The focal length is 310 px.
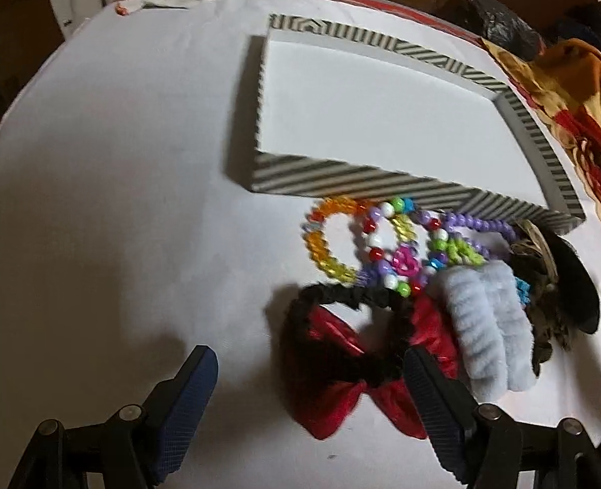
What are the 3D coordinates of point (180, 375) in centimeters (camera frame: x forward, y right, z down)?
(8.8, -3.9, 4.1)

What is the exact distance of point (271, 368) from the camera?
14.8 cm

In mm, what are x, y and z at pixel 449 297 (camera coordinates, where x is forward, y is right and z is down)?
(161, 85, 29)

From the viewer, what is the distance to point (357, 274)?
6.96 inches

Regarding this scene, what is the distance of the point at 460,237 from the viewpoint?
0.20 meters

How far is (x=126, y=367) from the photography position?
132 millimetres

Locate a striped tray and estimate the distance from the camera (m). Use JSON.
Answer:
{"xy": [352, 178], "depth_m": 0.182}

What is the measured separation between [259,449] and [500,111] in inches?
18.32

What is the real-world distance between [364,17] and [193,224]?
461 mm

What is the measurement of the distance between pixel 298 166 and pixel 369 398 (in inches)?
5.22

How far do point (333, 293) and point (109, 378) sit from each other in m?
0.13

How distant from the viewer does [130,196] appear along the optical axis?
17.8 cm

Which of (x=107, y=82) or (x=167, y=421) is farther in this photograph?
(x=107, y=82)

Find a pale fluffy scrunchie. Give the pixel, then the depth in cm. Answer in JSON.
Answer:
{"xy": [489, 328], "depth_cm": 14.5}

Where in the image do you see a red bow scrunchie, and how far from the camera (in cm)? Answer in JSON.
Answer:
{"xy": [337, 358], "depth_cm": 13.6}

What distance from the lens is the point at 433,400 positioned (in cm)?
7.9

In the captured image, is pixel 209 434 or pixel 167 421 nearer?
pixel 167 421

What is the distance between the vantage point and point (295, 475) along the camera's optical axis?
12.3 cm

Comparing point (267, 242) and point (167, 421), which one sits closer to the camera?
point (167, 421)

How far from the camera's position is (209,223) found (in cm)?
17.9
